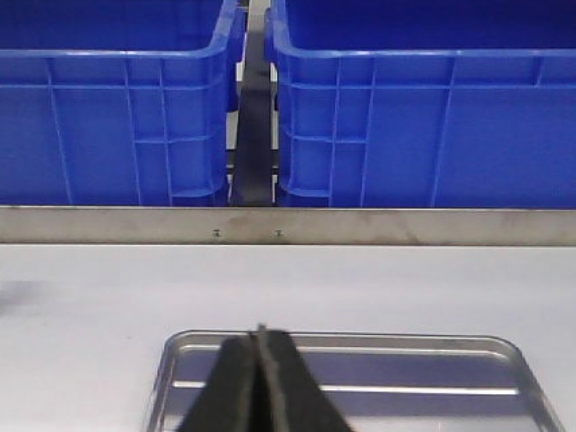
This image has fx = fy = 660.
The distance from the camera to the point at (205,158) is 55.0 cm.
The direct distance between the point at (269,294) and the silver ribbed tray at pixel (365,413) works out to 15.0 cm.
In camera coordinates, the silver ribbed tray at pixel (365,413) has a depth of 38.8 cm.
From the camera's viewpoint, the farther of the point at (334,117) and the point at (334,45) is the point at (334,45).
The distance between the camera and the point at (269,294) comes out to 51.4 cm.
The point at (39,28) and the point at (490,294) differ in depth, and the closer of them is the point at (490,294).
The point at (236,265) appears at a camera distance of 55.1 cm.
